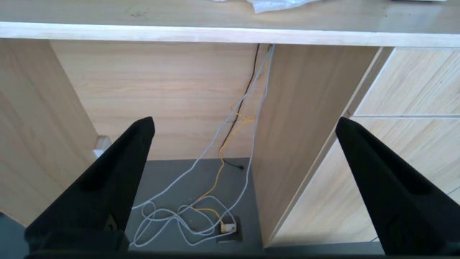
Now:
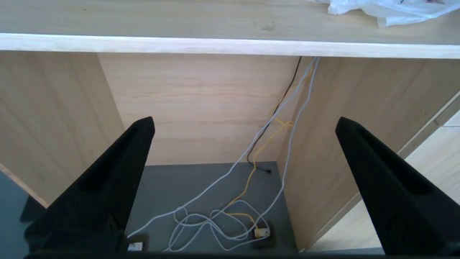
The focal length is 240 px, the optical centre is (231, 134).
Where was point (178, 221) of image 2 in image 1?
[145, 216]
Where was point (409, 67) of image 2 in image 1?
[332, 57]
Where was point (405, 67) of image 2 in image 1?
[330, 58]
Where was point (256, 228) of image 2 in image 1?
[222, 223]
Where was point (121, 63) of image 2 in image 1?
[78, 57]
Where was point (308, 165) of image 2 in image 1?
[269, 160]
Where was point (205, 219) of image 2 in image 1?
[172, 214]
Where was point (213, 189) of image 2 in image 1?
[183, 184]
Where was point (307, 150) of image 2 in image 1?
[268, 145]
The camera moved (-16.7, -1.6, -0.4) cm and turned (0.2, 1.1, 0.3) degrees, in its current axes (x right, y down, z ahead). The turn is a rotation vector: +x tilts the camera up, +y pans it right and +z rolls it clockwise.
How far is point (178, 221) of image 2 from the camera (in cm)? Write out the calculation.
Same point in image 1: (145, 216)
Lens distortion: small
Corrected for the turn = (145, 216) rotated by (-0.2, -1.1, -0.3) degrees = (140, 218)
Parallax in x = 140 − 178 = -38 px
Pixels from centre = 140 − 231 = -91 px
Depth = (focal length × move right − pixels from centre × move ahead) ÷ parallax = (240 × (-16.7) − (-91) × (-0.4)) ÷ (-38) = (-4008 − 36.4) ÷ (-38) = -4044.4 ÷ (-38) = 106.4 cm
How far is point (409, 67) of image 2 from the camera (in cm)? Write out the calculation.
Same point in image 1: (332, 57)
Lens distortion: small
Corrected for the turn = (332, 57) rotated by (-0.2, -1.1, -0.3) degrees = (326, 58)
Parallax in x = 326 − 409 = -83 px
Pixels from centre = 326 − 231 = 95 px
Depth = (focal length × move right − pixels from centre × move ahead) ÷ parallax = (240 × (-16.7) − 95 × (-0.4)) ÷ (-83) = (-4008 − (-38)) ÷ (-83) = -3970 ÷ (-83) = 47.8 cm
